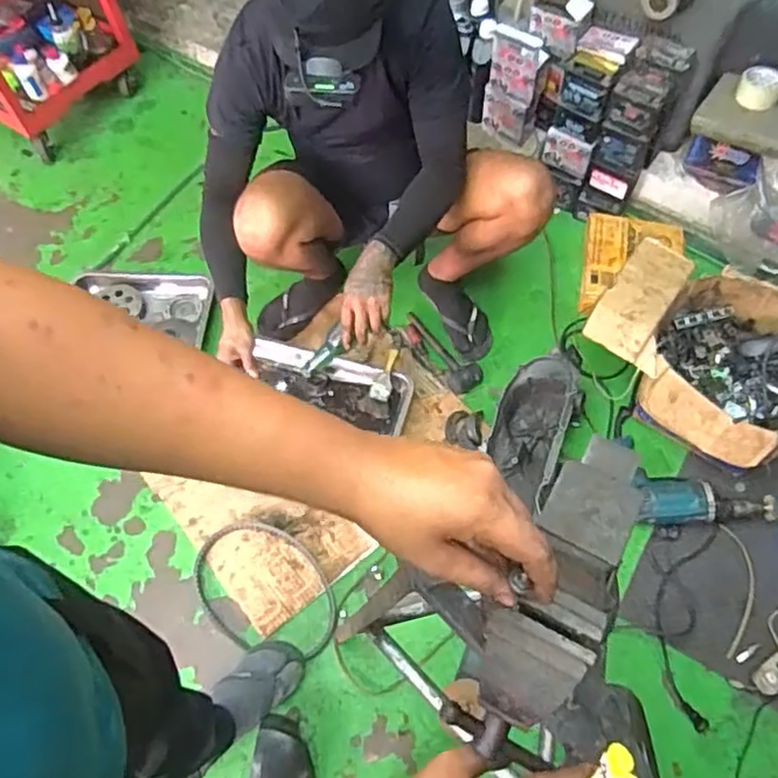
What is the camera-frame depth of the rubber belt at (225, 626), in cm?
127.2
